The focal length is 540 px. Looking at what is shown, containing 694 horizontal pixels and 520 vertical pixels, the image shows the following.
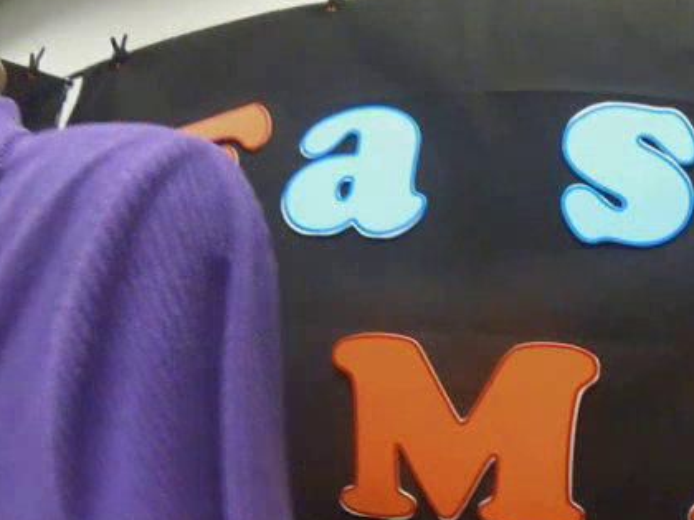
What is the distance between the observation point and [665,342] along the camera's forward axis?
0.630 meters

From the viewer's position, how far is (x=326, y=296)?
0.845 m

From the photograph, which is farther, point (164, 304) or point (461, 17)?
point (461, 17)

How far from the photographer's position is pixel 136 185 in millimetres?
144

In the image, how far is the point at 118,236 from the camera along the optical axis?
0.139 m

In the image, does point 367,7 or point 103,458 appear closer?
point 103,458

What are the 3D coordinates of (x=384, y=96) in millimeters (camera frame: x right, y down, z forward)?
(43, -315, 878)

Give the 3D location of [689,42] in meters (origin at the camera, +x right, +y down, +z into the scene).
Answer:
(0.510, -0.455, 0.707)

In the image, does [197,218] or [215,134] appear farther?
[215,134]

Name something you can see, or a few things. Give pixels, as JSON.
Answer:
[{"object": "purple knit garment", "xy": [55, 408]}]

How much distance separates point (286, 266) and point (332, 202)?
13.8 cm

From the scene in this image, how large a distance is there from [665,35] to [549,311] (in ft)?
1.900

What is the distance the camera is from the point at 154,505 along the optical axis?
0.118 metres

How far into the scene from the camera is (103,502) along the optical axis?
11.8 centimetres

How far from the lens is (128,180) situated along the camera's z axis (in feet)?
0.476

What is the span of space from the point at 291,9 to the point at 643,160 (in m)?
0.784

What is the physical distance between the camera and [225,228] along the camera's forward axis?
0.149 meters

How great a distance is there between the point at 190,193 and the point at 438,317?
652 millimetres
